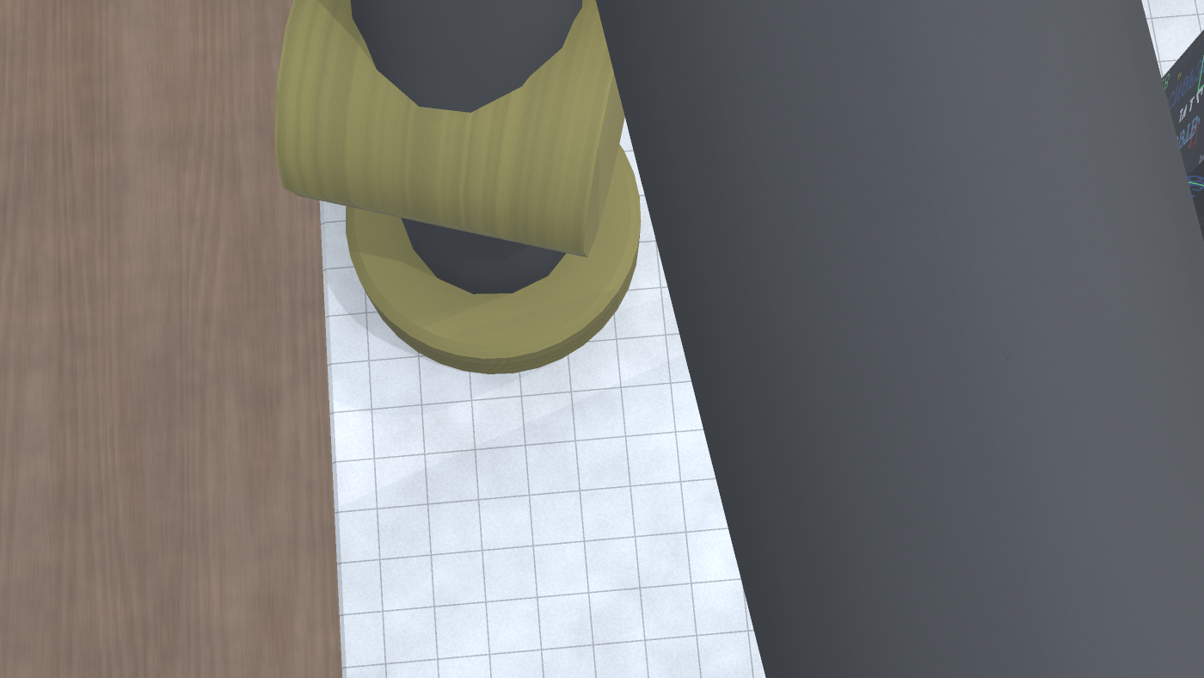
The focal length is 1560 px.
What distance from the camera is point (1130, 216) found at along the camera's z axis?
0.178 metres

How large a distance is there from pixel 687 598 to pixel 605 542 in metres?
0.038

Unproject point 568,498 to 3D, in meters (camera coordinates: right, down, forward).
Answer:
(-0.013, 0.063, 0.612)

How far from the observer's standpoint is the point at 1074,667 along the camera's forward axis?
6.75 inches

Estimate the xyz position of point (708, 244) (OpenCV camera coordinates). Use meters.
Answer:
(0.013, -0.011, 0.188)

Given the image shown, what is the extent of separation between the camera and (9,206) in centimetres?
157.8

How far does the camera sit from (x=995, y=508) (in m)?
0.172

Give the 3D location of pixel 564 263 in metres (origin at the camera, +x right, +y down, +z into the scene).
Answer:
(-0.014, -0.029, 0.599)

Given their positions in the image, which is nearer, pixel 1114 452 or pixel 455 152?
pixel 1114 452

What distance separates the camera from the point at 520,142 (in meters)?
0.448

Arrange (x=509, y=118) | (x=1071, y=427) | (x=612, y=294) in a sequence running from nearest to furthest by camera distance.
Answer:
(x=1071, y=427), (x=509, y=118), (x=612, y=294)

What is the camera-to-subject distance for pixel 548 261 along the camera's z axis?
22.91 inches

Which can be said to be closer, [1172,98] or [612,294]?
[1172,98]

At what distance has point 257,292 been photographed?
1.557 m

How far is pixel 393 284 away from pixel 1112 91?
44.0 centimetres

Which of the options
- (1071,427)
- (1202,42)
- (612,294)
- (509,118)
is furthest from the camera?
(612,294)

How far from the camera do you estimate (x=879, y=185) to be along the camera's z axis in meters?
0.174

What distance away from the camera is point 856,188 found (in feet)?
0.575

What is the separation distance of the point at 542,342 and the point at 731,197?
41.2 centimetres

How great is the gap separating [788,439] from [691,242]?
27 millimetres

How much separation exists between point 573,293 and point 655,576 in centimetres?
11.5

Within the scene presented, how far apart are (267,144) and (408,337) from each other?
1.046m

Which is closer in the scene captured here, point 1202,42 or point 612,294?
point 1202,42
